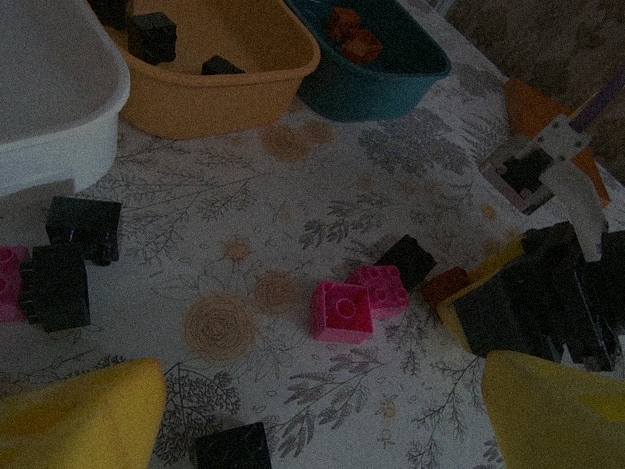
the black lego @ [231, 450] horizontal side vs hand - left
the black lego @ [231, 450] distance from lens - 7 inches
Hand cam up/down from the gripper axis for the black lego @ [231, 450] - down
